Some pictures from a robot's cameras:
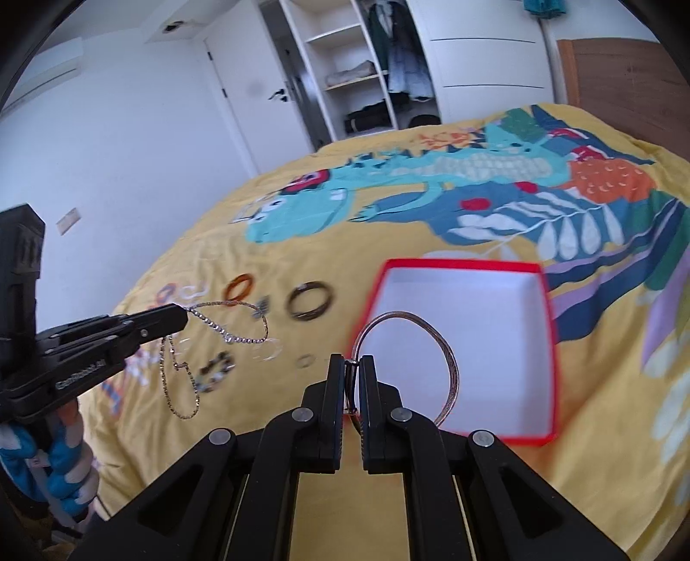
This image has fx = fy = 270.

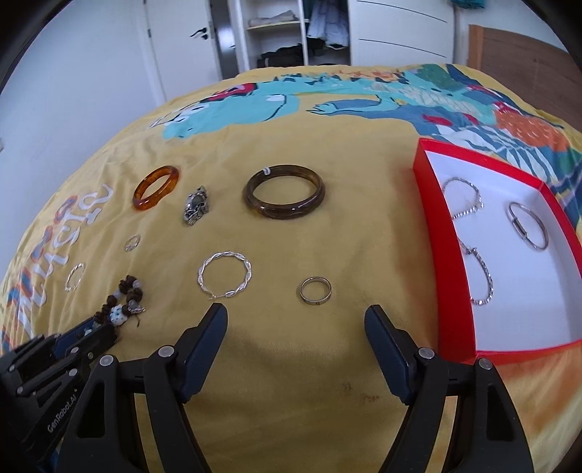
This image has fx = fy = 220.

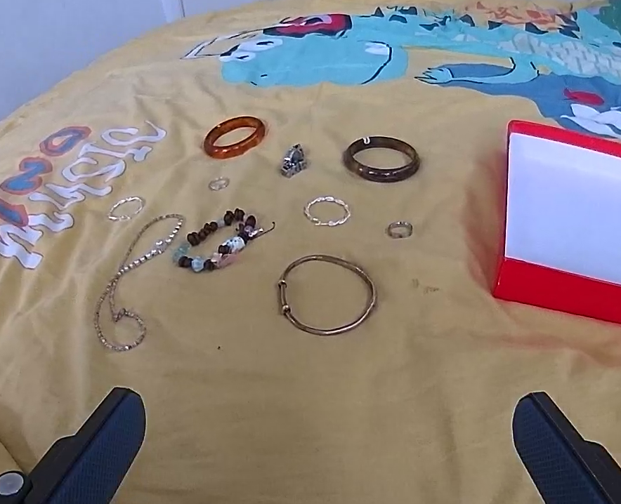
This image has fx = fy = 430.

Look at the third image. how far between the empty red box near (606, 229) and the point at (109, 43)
They're about 2.330 metres apart.

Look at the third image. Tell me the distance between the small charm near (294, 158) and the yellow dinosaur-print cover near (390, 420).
About 0.290 metres apart.

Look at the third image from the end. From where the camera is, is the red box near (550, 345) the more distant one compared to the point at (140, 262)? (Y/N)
N.

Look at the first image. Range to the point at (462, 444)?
0.069 metres.

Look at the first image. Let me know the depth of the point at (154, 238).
That's 1.469 metres.

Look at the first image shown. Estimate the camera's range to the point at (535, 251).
The point at (535, 251) sits about 0.316 metres away.

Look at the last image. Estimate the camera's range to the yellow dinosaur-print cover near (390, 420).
Close to 0.221 metres.

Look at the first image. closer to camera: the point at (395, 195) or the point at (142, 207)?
The point at (395, 195), I think.

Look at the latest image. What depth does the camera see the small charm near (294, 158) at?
About 0.435 metres.

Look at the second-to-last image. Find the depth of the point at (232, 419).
Approximately 0.090 metres.

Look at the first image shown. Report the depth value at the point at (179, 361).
0.382 metres.

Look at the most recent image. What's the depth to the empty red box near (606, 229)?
It's 0.314 metres away.

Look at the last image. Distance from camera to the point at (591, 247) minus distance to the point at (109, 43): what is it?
Just about -1.611 metres.

